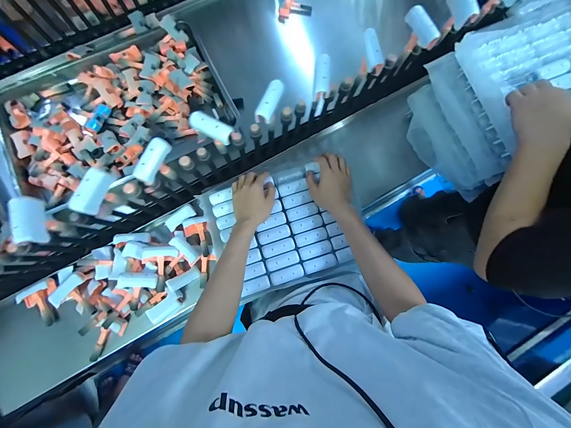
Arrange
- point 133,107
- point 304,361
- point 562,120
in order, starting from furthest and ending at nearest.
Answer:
1. point 133,107
2. point 562,120
3. point 304,361

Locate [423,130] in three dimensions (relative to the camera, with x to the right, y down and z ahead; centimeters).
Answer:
(35.6, -21.6, 65.4)

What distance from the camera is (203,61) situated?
2.417 ft

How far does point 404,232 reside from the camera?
1.054m

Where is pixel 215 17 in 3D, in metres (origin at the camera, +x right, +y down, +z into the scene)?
(-0.261, -0.732, 0.943)

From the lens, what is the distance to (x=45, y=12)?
700mm

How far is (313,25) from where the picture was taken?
1.264 m

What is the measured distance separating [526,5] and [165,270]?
127.2cm

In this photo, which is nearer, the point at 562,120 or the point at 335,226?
the point at 562,120

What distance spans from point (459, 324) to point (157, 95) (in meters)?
0.900

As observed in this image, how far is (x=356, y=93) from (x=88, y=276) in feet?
2.625

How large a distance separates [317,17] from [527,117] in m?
1.155

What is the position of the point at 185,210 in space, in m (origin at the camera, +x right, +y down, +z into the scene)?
(-0.255, -0.010, 0.648)

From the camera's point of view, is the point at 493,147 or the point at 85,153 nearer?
the point at 493,147

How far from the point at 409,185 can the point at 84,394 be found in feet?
7.300

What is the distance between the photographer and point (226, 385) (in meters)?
0.267

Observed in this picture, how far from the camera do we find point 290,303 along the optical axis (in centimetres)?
54.0

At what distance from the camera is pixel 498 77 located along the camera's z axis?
492mm

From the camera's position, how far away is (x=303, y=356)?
34.3cm

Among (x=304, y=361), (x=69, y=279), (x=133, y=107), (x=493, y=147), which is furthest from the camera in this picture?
(x=133, y=107)

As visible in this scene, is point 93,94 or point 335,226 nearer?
point 335,226

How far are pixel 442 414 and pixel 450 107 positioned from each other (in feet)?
1.865

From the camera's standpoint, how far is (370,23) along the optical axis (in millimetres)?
1159
